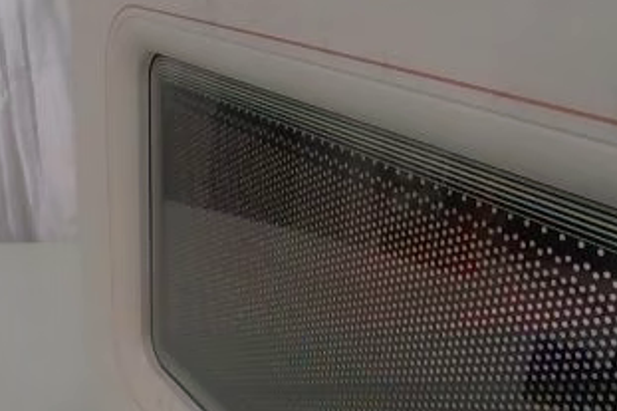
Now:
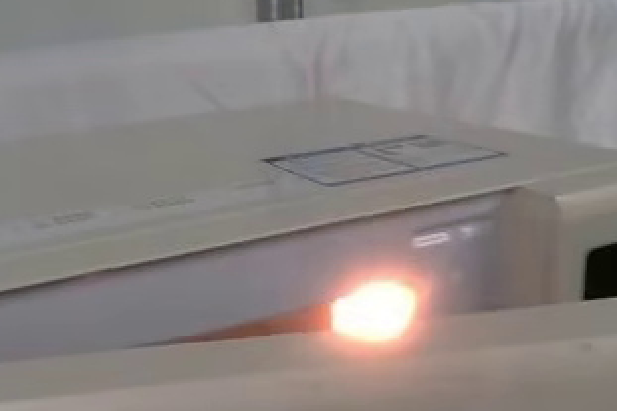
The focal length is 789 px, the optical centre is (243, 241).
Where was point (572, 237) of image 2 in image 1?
out of view
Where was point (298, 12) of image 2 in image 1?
out of view
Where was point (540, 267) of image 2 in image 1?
out of view
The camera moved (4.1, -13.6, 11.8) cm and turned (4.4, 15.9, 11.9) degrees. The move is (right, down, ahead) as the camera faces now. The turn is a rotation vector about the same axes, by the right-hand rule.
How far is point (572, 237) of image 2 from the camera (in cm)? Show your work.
In image 1: out of view, so can't triangulate
Depth: about 28.6 cm
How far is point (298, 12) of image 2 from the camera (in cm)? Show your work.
In image 1: out of view, so can't triangulate
Depth: about 84.4 cm
